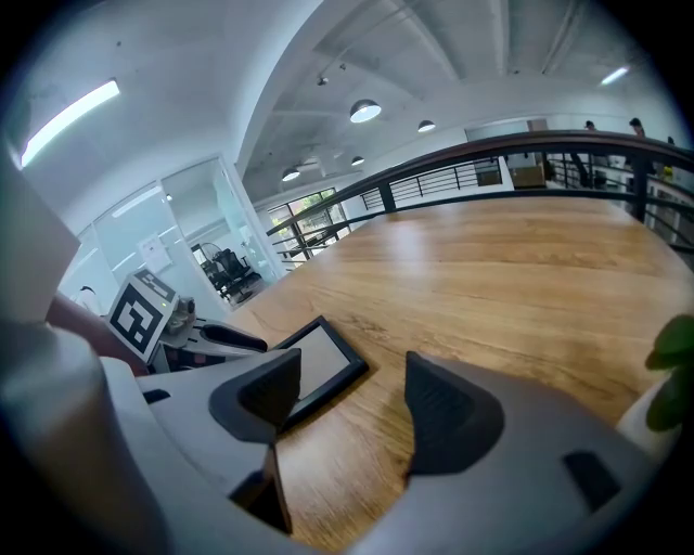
As far as I can tell, pixel (236, 249) is 3.61 m from the camera.
As far as I can tell, pixel (266, 308) is 0.36 m from the camera.
The camera sees pixel (394, 129) at a depth of 4.06 m.
Between pixel (394, 145) and pixel (266, 308), the distance is 6.26 m.
Along the camera's viewing axis, pixel (348, 408) is 0.12 m out.
